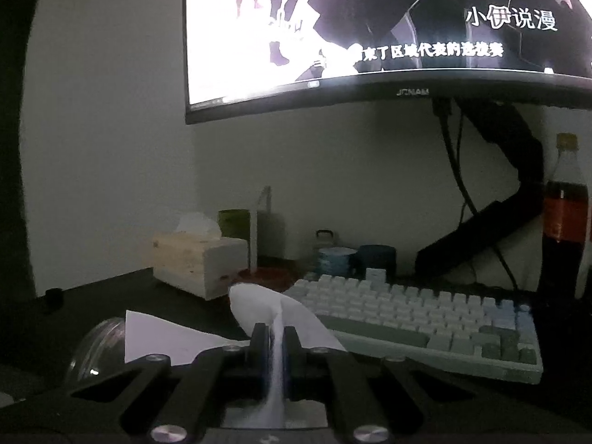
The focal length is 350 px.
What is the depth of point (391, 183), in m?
0.571
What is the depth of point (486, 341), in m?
0.277
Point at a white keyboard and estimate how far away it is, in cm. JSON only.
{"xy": [416, 321], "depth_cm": 33.1}
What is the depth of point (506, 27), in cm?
21.5
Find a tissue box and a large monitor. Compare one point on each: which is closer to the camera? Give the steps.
Tissue box: at (198, 266), depth: about 47.3 cm
Large monitor: at (411, 21), depth: about 26.7 cm
Comparison: 26.7 < 47.3
Answer: large monitor
